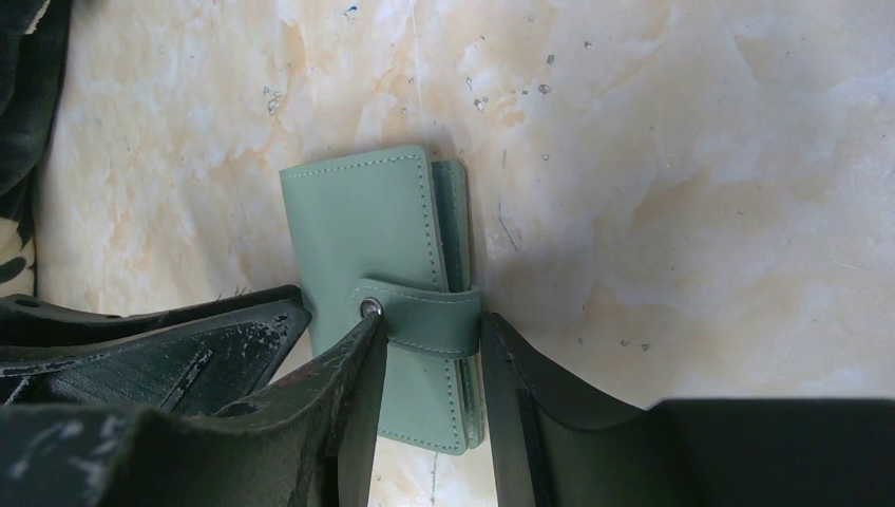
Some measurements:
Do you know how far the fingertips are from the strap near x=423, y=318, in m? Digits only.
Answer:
0.005
